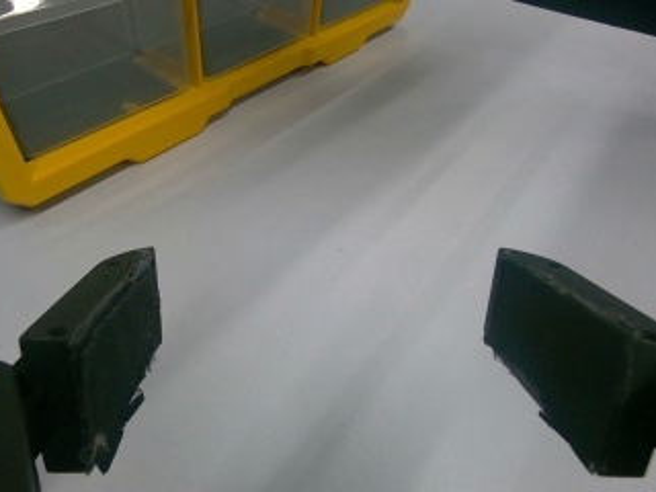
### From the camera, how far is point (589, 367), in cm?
6.5 cm

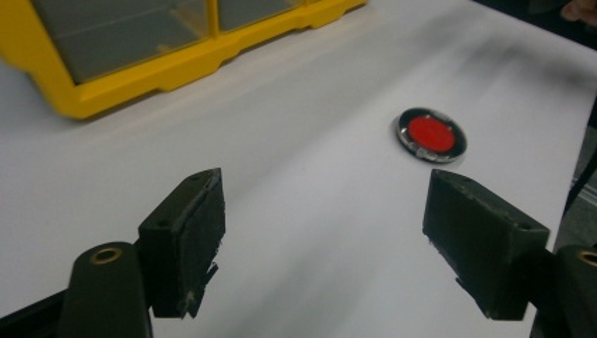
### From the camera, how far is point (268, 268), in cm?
18.6 cm

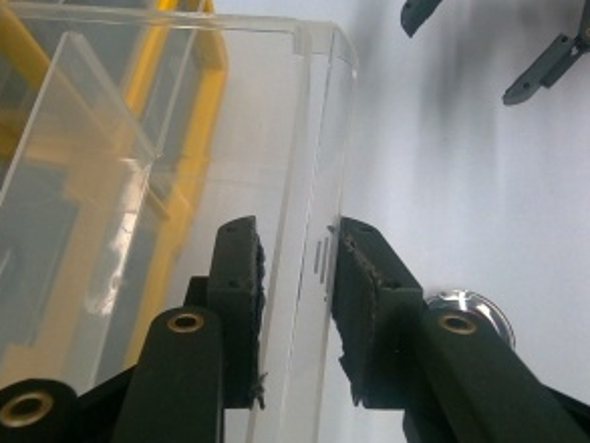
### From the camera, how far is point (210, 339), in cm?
6.7 cm

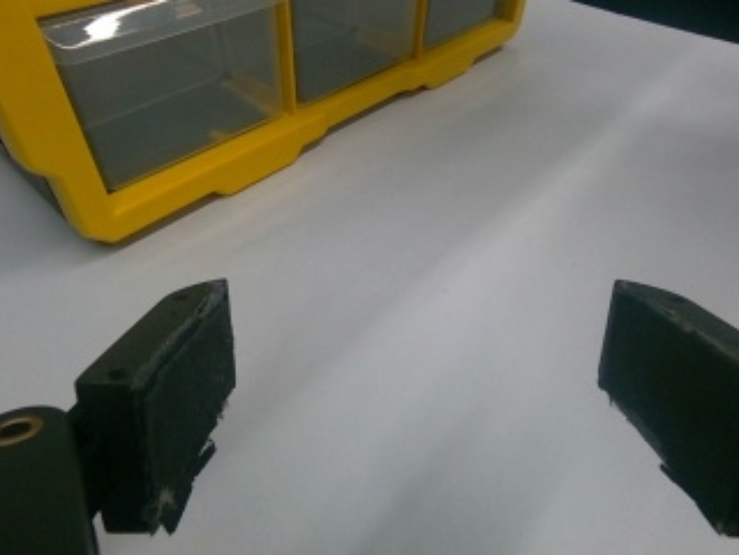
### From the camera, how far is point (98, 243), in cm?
26.1 cm

